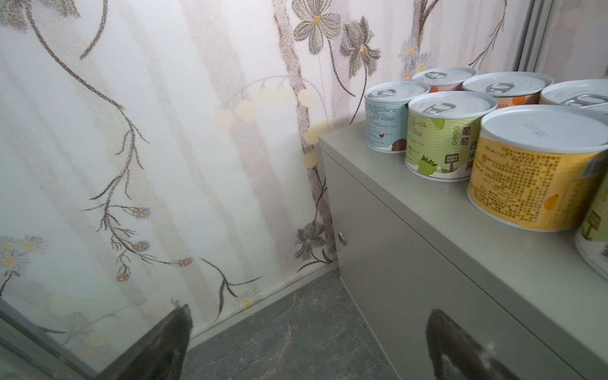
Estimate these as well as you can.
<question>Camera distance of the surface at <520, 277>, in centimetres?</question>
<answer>14.8 cm.</answer>
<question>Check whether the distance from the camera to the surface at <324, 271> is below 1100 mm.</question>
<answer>Yep.</answer>
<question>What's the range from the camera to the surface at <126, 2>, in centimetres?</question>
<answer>29.6 cm.</answer>
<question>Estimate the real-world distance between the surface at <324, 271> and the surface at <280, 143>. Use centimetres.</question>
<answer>32.6 cm.</answer>
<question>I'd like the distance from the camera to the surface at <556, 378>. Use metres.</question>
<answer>0.137 m.</answer>
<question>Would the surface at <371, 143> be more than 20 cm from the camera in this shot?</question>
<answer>Yep.</answer>
